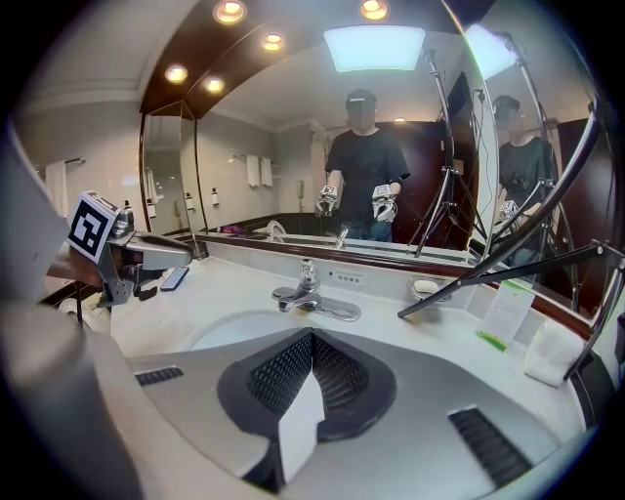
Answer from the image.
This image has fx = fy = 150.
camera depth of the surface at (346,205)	101.7 cm
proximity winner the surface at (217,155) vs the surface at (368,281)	the surface at (368,281)
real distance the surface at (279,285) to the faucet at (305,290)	18.1 cm
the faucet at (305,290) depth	35.3 cm
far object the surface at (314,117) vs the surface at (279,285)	the surface at (314,117)
